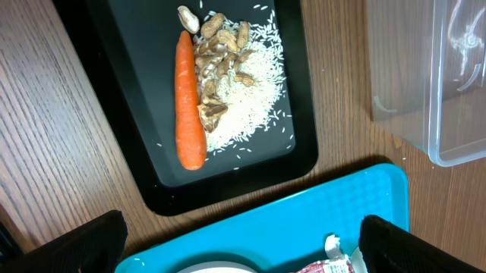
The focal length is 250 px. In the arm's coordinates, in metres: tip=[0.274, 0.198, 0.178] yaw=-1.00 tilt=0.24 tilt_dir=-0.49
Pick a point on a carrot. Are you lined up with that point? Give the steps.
Carrot: at (190, 131)
Where the gripper would land: (209, 119)
Offset right in the picture ≈ -0.019 m
Offset up in the picture ≈ -0.011 m
Picture right, in the arm's axes = (cos(yaw), sin(yaw)) = (cos(-1.00), sin(-1.00)) = (0.540, -0.841)
Picture up, in the arm's axes = (-sin(yaw), cos(yaw)) = (0.841, 0.540)
Move = offset right × picture right + offset up × picture up = -0.019 × (0.540, -0.841) + (-0.011) × (0.841, 0.540) = (-0.020, 0.010) m
New position = tip + move = (0.274, 0.198) + (-0.020, 0.010) = (0.254, 0.208) m
Length of the move = √((-0.020)² + 0.010²) = 0.022 m
Lined up (within 0.02 m)? 0.022 ≥ 0.02, so no
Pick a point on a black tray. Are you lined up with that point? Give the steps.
Black tray: at (129, 64)
Where the gripper would land: (209, 119)
Offset right in the picture ≈ -0.072 m
Offset up in the picture ≈ 0.051 m
Picture right, in the arm's axes = (cos(yaw), sin(yaw)) = (cos(-1.00), sin(-1.00)) = (0.540, -0.841)
Picture up, in the arm's axes = (-sin(yaw), cos(yaw)) = (0.841, 0.540)
Move = offset right × picture right + offset up × picture up = -0.072 × (0.540, -0.841) + 0.051 × (0.841, 0.540) = (0.004, 0.088) m
New position = tip + move = (0.274, 0.198) + (0.004, 0.088) = (0.278, 0.286) m
Length of the move = √(0.004² + 0.088²) = 0.088 m
Lined up (within 0.02 m)? 0.088 ≥ 0.02, so no
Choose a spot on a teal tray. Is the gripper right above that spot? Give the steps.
Teal tray: at (269, 239)
Where the gripper would land: (209, 119)
Offset right in the picture ≈ 0.078 m
Offset up in the picture ≈ -0.186 m
Picture right, in the arm's axes = (cos(yaw), sin(yaw)) = (cos(-1.00), sin(-1.00)) = (0.540, -0.841)
Picture up, in the arm's axes = (-sin(yaw), cos(yaw)) = (0.841, 0.540)
Move = offset right × picture right + offset up × picture up = 0.078 × (0.540, -0.841) + (-0.186) × (0.841, 0.540) = (-0.114, -0.166) m
New position = tip + move = (0.274, 0.198) + (-0.114, -0.166) = (0.160, 0.032) m
Length of the move = √((-0.114)² + (-0.166)²) = 0.201 m
Lined up (within 0.02 m)? 0.201 ≥ 0.02, so no
